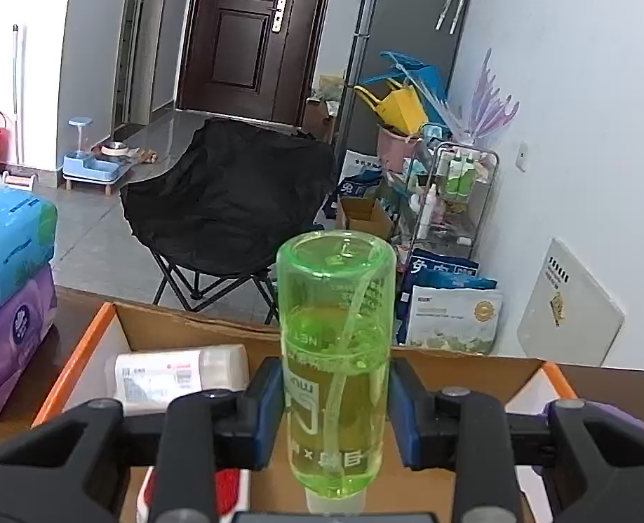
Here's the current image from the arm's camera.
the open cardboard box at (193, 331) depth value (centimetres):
34.8
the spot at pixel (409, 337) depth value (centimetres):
160.6
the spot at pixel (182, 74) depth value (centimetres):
425.9
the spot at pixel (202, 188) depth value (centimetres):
157.3
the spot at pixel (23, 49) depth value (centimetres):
212.9
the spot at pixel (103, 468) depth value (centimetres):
7.8
